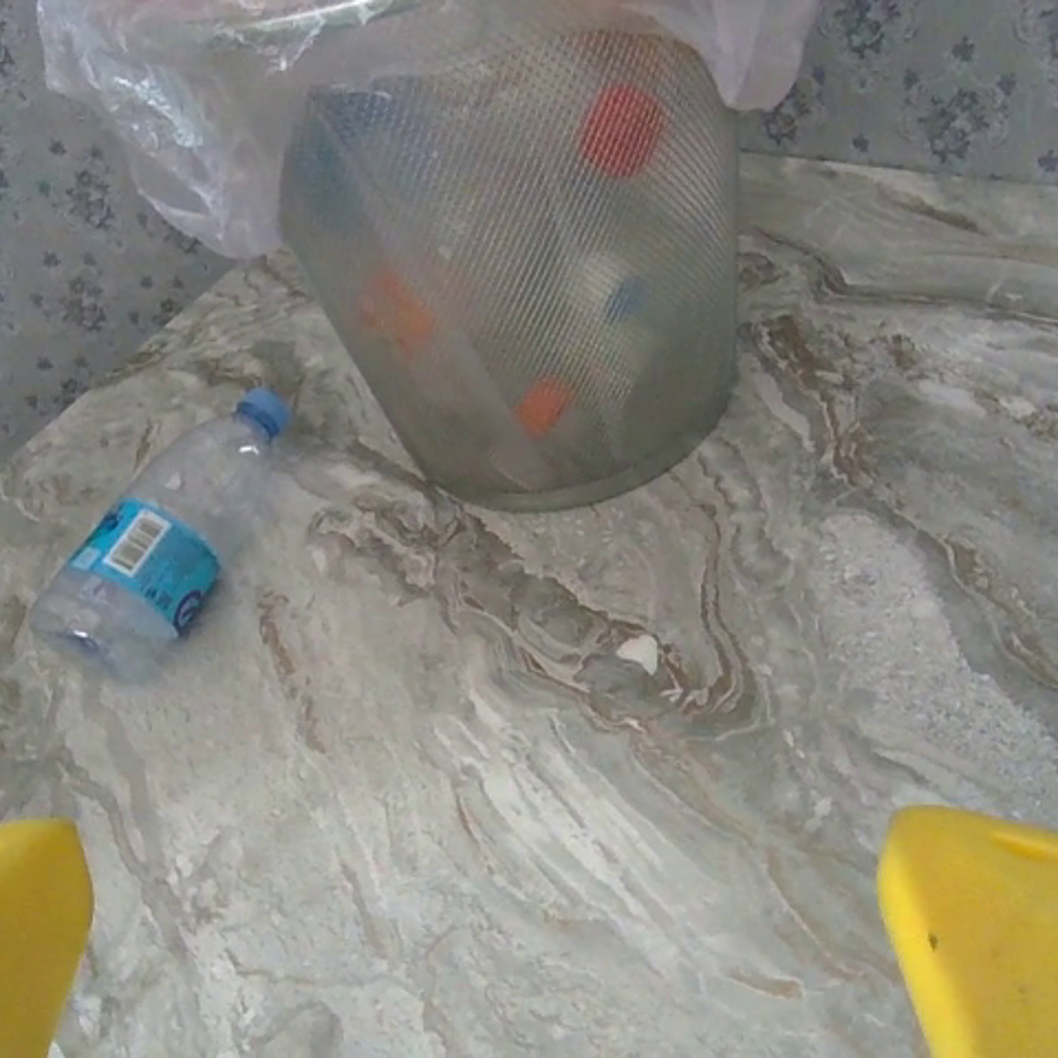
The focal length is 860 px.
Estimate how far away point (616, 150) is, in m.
0.32
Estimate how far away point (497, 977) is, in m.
0.34
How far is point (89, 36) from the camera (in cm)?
34.0
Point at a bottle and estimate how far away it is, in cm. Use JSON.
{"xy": [135, 583], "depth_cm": 45.2}
